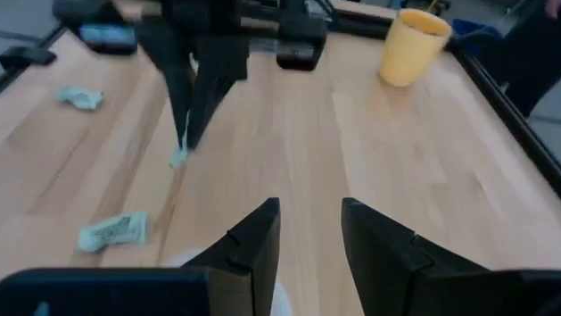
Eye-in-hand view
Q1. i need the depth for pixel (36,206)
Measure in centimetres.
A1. Approx. 27.4 cm.

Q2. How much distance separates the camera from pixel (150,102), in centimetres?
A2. Approx. 37.8 cm.

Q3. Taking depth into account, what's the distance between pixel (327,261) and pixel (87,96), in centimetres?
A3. Approx. 34.7 cm.

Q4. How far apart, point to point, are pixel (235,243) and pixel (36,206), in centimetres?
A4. Approx. 30.4 cm.

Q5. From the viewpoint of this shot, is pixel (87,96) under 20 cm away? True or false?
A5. False.

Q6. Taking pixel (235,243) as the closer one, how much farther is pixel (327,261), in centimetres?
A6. Approx. 21.1 cm.

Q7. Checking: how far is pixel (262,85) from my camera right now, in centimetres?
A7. Approx. 44.1 cm.

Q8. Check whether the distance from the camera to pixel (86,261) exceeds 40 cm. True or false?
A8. False.

